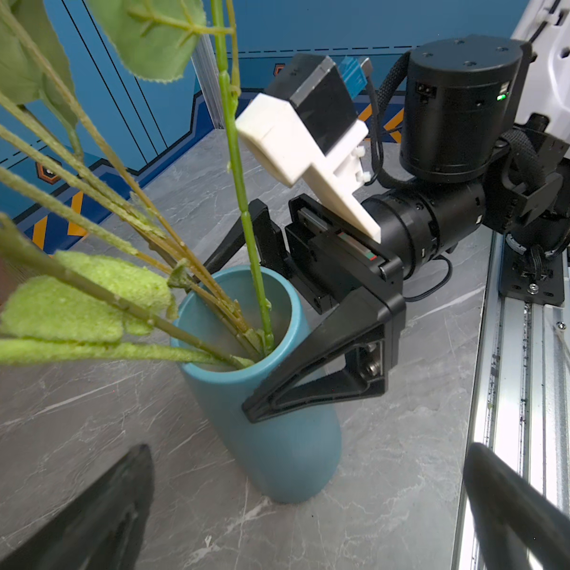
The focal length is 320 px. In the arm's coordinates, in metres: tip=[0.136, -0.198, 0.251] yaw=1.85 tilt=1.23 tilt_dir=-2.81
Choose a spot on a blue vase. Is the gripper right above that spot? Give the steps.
Blue vase: pixel (284, 444)
Spot straight below the gripper: (345, 553)
Offset right in the image ≈ -0.030 m
Offset up in the image ≈ 0.044 m
Image right, in the arm's axes = (cos(yaw), sin(yaw)) = (cos(1.85), sin(1.85)) = (-0.276, 0.961)
Image up, in the arm's axes = (-sin(yaw), cos(yaw)) = (-0.961, -0.276)
Move = offset right · image right + offset up · image up = -0.030 · (-0.276, 0.961) + 0.044 · (-0.961, -0.276) = (-0.034, -0.041) m
Goal = tip + move = (0.136, -0.198) + (-0.034, -0.041) = (0.102, -0.239) m
Distance to move = √((-0.034)² + (-0.041)²) = 0.053 m
Lined up (within 0.02 m)? 0.053 ≥ 0.02, so no
